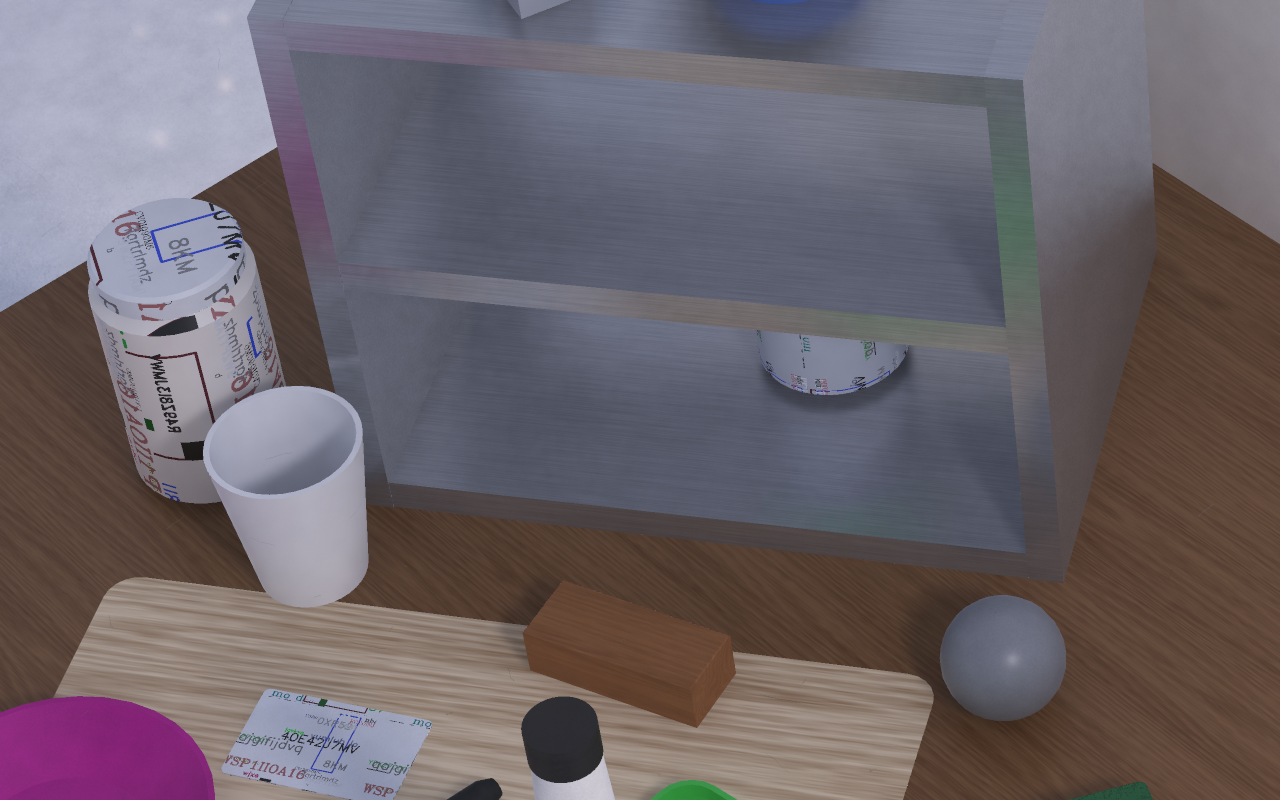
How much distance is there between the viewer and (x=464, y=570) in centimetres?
208.4

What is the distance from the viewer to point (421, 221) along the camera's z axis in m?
2.026

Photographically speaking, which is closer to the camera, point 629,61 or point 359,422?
point 629,61

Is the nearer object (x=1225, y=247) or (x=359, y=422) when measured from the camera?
(x=359, y=422)

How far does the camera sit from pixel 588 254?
6.546 ft

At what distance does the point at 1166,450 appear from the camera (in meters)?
2.085

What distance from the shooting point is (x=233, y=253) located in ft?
6.761

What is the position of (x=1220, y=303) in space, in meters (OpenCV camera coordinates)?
(0.287, -0.048, 2.154)

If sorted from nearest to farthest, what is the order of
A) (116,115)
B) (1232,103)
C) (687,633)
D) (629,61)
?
1. (629,61)
2. (687,633)
3. (1232,103)
4. (116,115)

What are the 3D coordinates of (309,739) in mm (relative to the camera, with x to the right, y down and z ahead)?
(-153, 157, 2016)

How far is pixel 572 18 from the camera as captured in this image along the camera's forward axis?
1.890m

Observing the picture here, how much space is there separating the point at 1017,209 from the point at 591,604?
0.294 metres

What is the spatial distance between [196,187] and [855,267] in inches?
66.09

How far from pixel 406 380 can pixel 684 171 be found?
189mm

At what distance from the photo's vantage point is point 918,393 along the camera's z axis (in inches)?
83.07

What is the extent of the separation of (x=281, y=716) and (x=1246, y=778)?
447 mm

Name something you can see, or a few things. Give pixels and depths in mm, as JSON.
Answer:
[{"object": "card", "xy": [326, 747], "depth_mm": 2011}, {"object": "block", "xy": [630, 653], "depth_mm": 1994}]

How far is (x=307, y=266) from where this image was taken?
2019 mm
